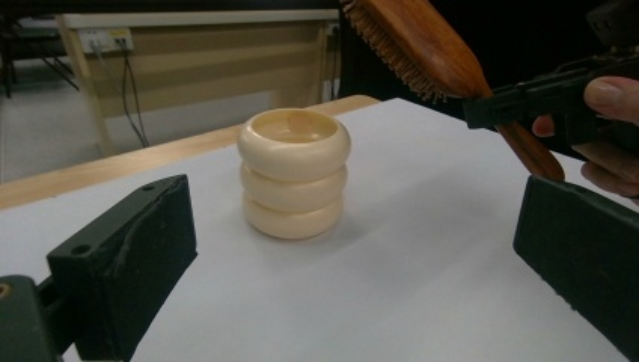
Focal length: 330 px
Give the pixel coordinates of the cup. Answer 'not visible' if you can't see it.
Answer:
(293,172)
please estimate depth for the brush bristles
Measure in cm. Leave out the unit. Answer 'not visible' if you can't see it.
Answer:
25
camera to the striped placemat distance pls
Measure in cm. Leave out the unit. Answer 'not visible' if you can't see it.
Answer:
not visible
